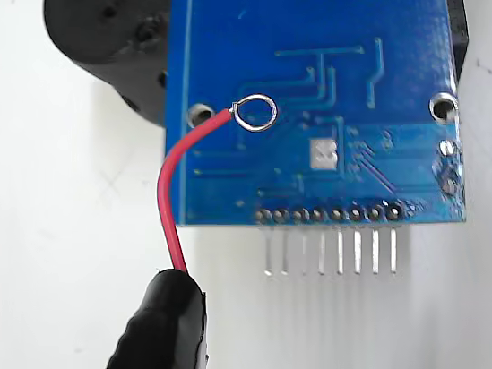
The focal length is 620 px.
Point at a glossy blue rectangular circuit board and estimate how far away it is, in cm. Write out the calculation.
Pixel: (332, 28)
Edge pixels: (168, 82), (454, 82)
Apparent size = 454 - 168 = 286 px
Actual size ≈ 8.6 cm
Distance from the camera = focal length × actual size / apparent size = 620 × 8.6 / 286 = 18.6 cm
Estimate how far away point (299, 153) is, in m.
0.175
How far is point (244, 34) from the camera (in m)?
0.187
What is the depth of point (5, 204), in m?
0.277
